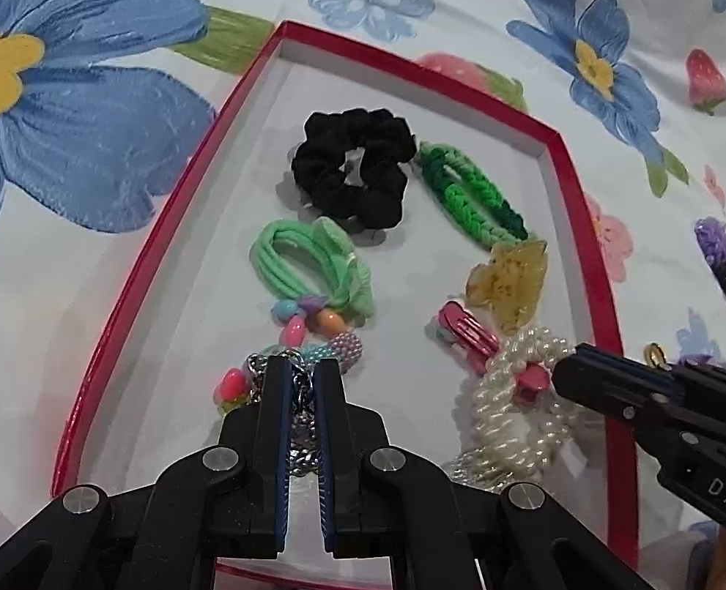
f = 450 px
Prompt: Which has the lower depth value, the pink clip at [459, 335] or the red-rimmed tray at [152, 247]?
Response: The red-rimmed tray.

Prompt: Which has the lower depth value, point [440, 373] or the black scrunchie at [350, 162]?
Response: Point [440, 373].

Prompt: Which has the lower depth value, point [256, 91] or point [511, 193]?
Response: Point [256, 91].

